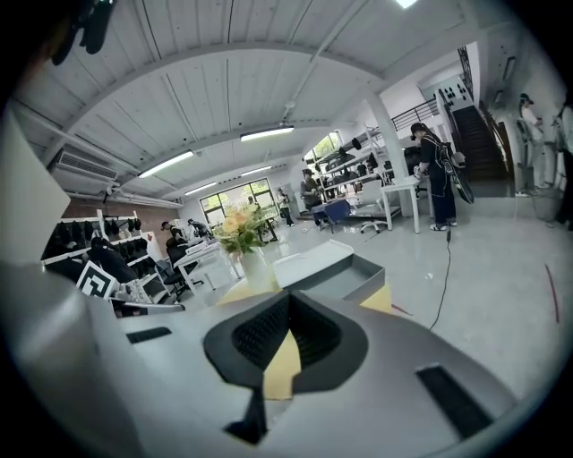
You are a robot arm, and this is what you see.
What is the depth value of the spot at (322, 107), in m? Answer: Depth: 2.535 m.
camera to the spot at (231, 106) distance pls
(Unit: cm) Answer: About 172.1 cm from the camera.
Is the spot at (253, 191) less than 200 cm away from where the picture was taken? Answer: no
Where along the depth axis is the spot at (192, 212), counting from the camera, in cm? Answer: That's 429.5 cm.
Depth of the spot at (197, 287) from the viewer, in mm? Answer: It's about 2286 mm away.
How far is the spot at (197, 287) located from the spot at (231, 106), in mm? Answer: It comes to 3447 mm.
